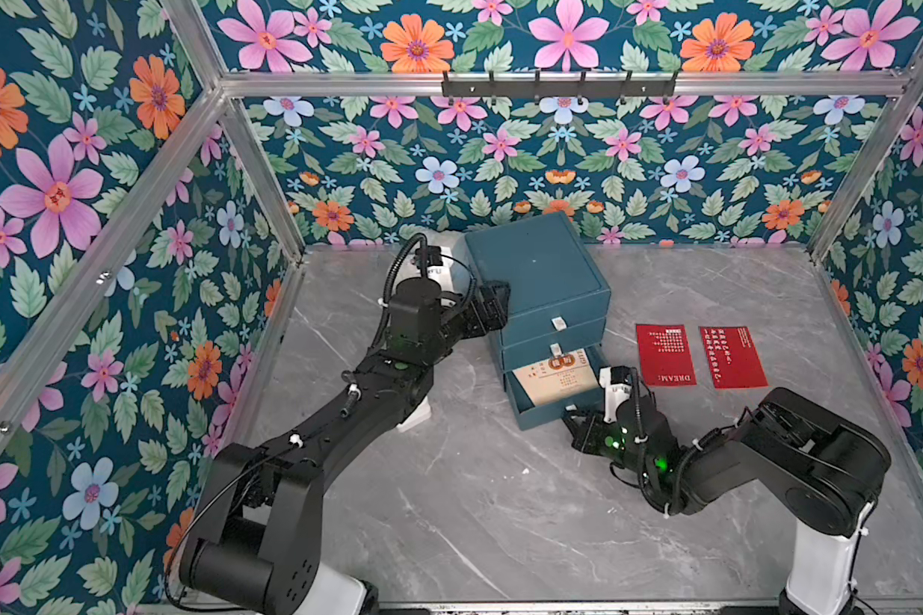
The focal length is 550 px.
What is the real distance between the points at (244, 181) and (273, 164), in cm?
6.5
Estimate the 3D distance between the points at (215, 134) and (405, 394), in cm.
68.2
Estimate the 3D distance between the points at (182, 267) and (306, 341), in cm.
26.7
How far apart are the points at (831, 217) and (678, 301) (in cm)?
38.2
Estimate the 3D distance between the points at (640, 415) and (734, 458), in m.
0.183
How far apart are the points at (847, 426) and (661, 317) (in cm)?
57.9
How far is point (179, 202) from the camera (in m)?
0.881
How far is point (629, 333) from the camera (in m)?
1.084
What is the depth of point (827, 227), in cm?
119.1
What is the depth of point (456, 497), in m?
0.884
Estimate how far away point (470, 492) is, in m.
0.885
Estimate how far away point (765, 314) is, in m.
1.116
